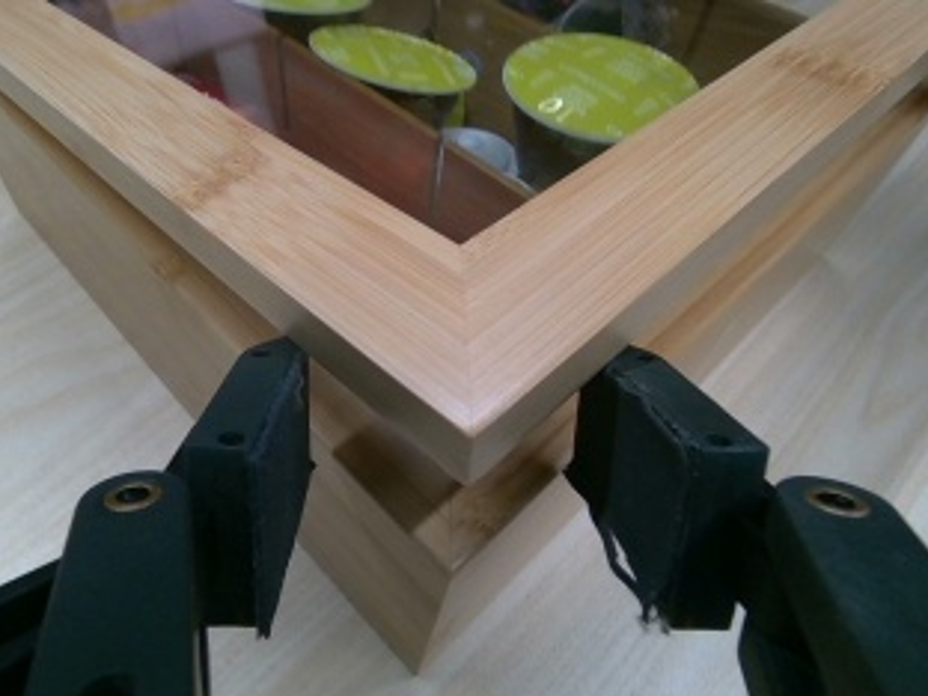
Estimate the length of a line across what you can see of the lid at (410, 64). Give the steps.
True size ≈ 5.2 cm
Endpoints: (310, 39), (474, 81)
Size in the image = √((474 − 310)² + (81 − 39)²) = 169 px
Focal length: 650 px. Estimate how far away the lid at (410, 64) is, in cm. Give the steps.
Distance from the camera = focal length × true size / size in the image = 650 × 5.2 / 169 = 20.0 cm
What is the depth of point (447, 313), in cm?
8.4
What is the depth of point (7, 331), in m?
0.22
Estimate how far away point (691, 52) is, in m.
0.24
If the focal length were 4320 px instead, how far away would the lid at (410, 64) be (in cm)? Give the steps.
Distance from the camera = focal length × true size / size in the image = 4320 × 5.2 / 169 = 132.9 cm
